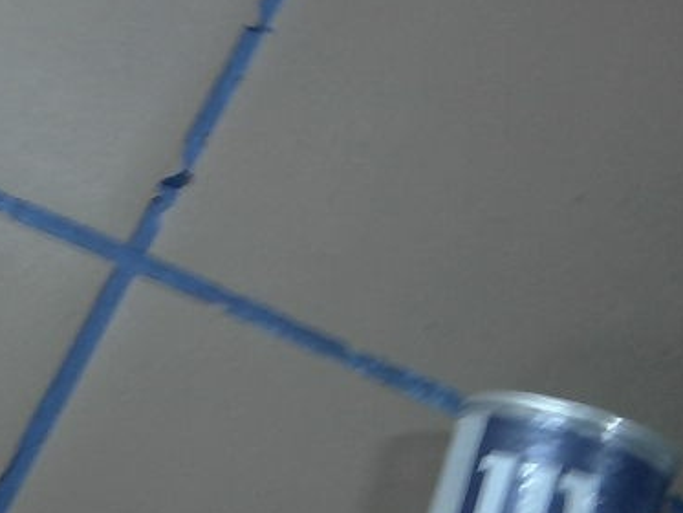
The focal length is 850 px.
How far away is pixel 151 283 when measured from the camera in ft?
1.168

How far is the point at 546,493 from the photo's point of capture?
0.270 m

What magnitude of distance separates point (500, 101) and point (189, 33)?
14.6cm

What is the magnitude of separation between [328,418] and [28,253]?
146 millimetres

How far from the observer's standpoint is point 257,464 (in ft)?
1.091

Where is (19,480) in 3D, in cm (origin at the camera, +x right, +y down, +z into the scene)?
(-12.7, 8.8, 32.1)

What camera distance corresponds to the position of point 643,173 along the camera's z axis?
1.301 feet

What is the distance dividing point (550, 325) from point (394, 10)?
16.5 centimetres

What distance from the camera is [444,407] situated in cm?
34.8

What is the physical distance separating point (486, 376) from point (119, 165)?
182mm

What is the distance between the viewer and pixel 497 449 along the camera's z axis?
28.3cm

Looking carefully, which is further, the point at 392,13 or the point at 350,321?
the point at 392,13

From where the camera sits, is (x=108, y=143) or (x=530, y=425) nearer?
(x=530, y=425)

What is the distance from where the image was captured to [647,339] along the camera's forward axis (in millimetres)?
368

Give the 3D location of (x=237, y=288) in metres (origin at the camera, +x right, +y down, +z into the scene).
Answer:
(-0.044, 0.013, 0.359)

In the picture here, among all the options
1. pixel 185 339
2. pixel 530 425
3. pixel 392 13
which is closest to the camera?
pixel 530 425

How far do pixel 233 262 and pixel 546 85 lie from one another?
0.546ft

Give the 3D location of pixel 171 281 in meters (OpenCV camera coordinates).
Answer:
(-0.072, 0.010, 0.357)

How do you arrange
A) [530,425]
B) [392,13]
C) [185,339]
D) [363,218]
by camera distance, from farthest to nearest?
1. [392,13]
2. [363,218]
3. [185,339]
4. [530,425]

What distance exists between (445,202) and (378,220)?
3.1cm

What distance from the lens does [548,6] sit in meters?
0.425

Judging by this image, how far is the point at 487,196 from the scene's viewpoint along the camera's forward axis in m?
0.386

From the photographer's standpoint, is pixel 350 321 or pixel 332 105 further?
pixel 332 105
